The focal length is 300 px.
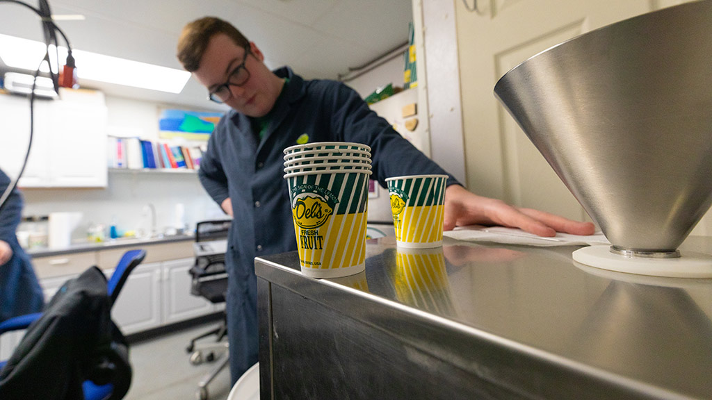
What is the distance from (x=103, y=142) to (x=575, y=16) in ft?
11.9

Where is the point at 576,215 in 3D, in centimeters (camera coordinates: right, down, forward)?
(63, 4, 85)

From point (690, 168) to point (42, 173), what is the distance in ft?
12.4

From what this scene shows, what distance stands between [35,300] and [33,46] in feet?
6.00

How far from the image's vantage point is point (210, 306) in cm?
298

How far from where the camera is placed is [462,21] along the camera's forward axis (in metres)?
1.10

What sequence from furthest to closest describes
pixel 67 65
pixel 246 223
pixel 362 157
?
pixel 246 223 → pixel 67 65 → pixel 362 157

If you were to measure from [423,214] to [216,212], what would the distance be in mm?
3690

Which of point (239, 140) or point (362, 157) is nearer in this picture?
point (362, 157)

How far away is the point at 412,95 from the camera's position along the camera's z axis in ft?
4.66

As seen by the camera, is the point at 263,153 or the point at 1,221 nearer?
the point at 263,153

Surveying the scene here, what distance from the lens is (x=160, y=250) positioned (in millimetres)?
2736

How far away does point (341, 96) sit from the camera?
1.04m

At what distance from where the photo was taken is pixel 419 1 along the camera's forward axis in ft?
4.13

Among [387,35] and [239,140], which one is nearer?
[239,140]

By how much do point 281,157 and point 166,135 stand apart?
3.09 meters

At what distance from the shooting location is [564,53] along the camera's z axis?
25 centimetres

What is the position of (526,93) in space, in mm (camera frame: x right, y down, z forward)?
(175, -109, 303)

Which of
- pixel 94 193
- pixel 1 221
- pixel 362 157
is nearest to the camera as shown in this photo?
pixel 362 157

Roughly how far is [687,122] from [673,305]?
149 millimetres

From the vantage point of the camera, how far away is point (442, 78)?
118 centimetres

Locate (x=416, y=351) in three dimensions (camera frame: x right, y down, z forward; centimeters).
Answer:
(5, 12, 23)

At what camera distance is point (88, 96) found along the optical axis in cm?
288
